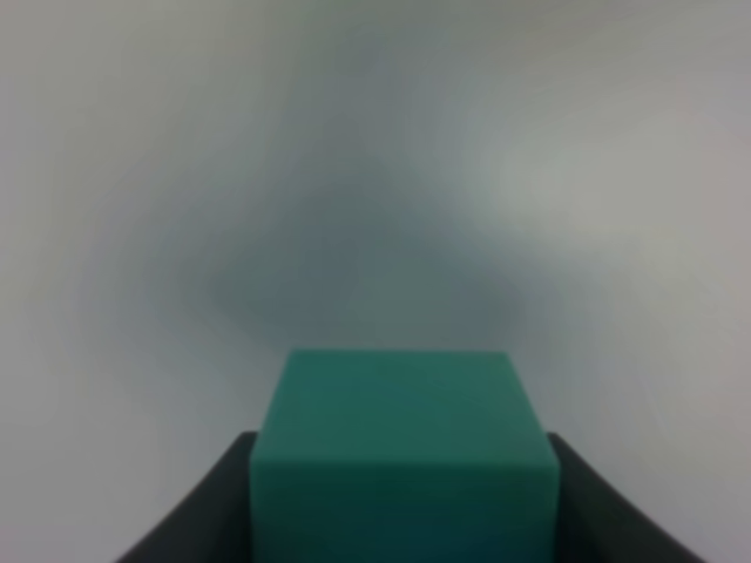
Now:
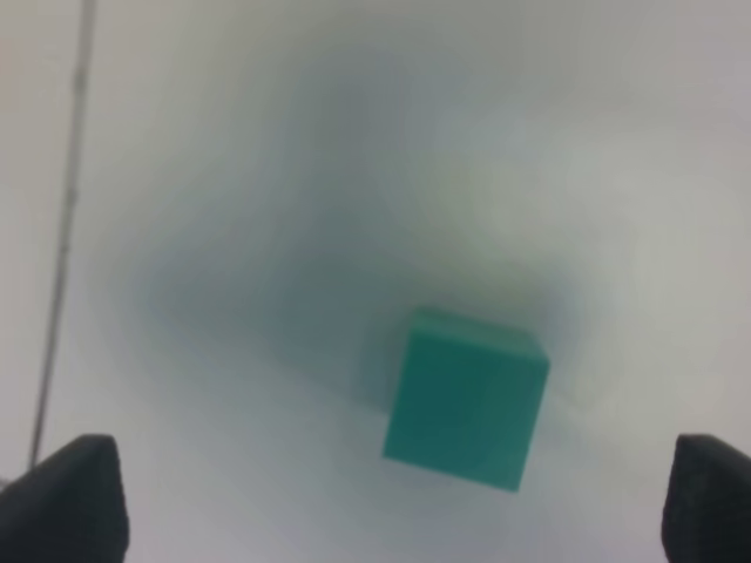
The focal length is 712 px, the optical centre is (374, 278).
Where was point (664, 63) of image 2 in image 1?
out of view
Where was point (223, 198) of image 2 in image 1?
out of view
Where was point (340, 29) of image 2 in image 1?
out of view
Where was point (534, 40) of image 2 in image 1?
out of view
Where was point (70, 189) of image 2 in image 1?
out of view
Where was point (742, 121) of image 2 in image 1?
out of view
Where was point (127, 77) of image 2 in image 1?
out of view
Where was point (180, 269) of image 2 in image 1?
out of view
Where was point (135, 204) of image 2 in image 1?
out of view
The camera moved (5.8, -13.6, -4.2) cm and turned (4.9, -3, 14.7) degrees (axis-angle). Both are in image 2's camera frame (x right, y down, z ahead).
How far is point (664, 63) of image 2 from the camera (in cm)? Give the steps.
Match in image 1: out of view, so can't triangulate
Depth ≈ 21.1 cm
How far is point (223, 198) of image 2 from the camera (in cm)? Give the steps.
Match in image 1: out of view, so can't triangulate
Depth ≈ 23.3 cm
